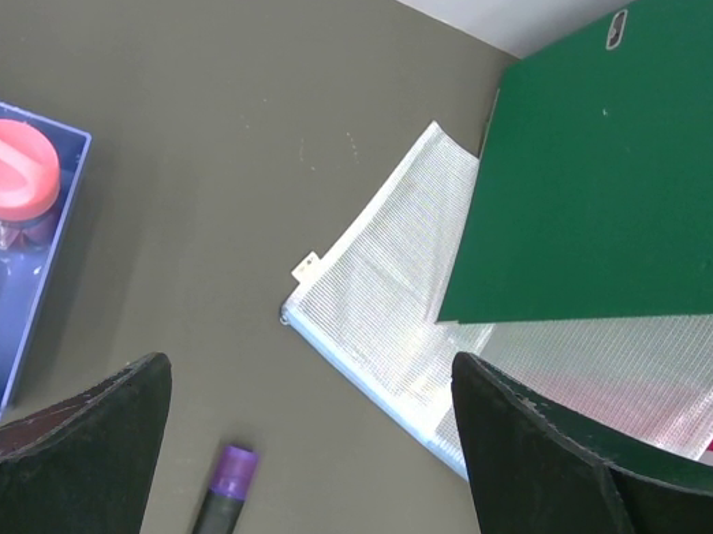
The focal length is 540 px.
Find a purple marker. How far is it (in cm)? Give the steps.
Location: (231, 482)
Edges: (197, 520), (231, 533)
Apparent size = √((231 − 197)² + (533 − 520)²) = 36 px
Actual size ≈ 2.5 cm
Depth = focal length × actual size / apparent size = 540 × 2.5 / 36 = 37.5 cm
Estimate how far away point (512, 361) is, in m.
0.434
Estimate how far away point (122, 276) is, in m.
0.375
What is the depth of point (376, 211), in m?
0.461
